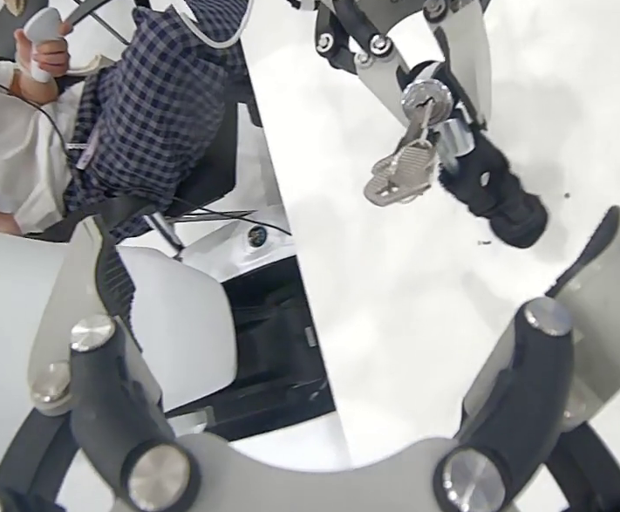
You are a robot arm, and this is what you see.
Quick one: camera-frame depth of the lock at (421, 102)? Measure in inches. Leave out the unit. 6.0
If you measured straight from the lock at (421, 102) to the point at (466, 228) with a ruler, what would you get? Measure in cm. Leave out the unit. 28.4
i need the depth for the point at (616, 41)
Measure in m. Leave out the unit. 0.338
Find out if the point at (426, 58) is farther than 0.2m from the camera yes
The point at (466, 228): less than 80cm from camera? yes
